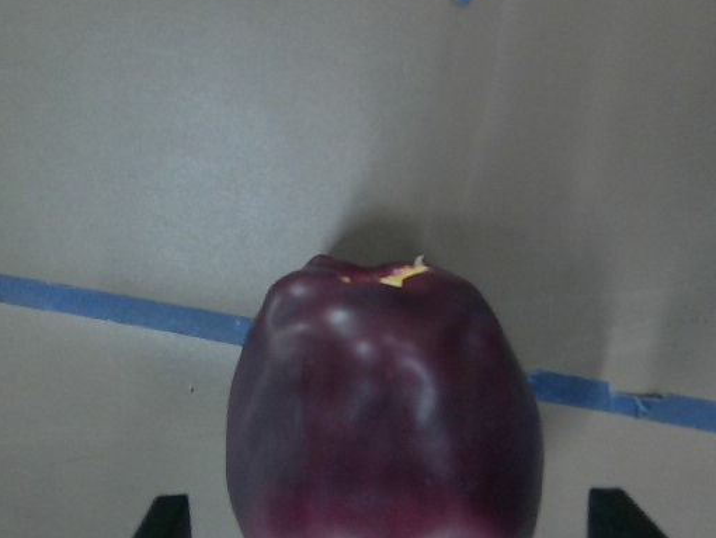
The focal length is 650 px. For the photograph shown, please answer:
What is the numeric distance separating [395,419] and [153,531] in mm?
52

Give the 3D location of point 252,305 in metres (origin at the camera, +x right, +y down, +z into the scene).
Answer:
(-0.032, 0.011, 0.196)

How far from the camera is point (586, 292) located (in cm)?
18.1

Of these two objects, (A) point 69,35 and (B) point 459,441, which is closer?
(B) point 459,441

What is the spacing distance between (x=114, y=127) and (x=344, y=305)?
92mm

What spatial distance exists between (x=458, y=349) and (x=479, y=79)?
0.071 metres

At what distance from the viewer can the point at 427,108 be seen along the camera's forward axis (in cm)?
17.0

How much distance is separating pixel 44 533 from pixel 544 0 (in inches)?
9.67

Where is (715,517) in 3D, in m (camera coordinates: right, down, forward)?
(0.108, 0.075, 0.200)

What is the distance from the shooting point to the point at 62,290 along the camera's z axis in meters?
0.203

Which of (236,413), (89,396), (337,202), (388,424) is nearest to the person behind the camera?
(388,424)

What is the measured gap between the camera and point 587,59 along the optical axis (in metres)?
0.161

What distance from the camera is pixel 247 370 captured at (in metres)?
0.156

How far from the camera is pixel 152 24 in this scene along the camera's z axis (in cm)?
17.2

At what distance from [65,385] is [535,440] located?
152 millimetres

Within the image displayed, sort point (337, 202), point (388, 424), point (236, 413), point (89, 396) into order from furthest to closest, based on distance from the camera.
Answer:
point (89, 396), point (337, 202), point (236, 413), point (388, 424)

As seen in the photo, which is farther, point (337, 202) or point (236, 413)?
point (337, 202)

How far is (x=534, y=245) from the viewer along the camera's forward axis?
178 mm

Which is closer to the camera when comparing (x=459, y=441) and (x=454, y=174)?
(x=459, y=441)

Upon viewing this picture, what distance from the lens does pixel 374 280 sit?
0.161 meters

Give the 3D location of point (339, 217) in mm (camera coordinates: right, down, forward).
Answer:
(-5, -15, 183)

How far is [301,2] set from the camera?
0.542 feet

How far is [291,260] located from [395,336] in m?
0.062
